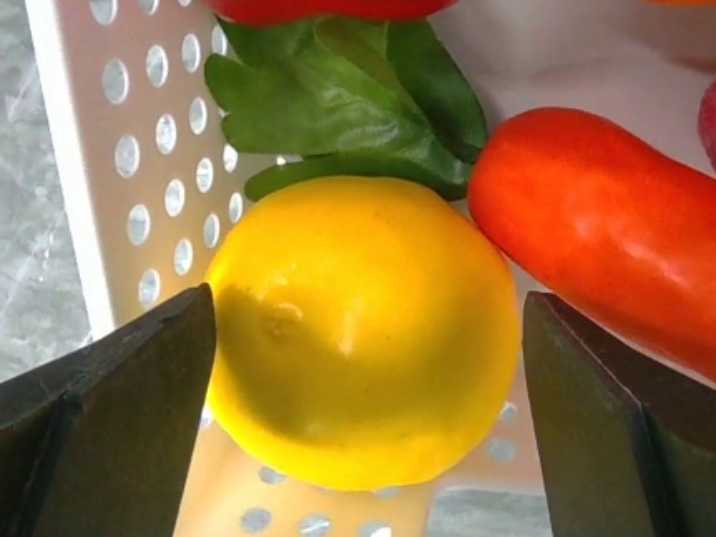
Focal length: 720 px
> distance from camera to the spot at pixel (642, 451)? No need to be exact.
Depth: 0.08 m.
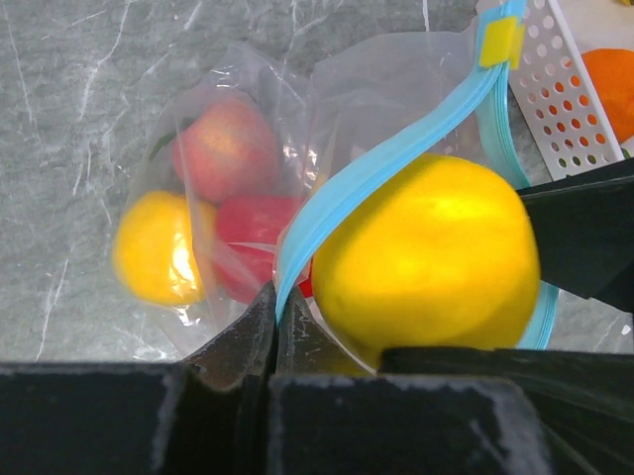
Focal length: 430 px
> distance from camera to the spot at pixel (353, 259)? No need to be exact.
Depth: 0.12 m.
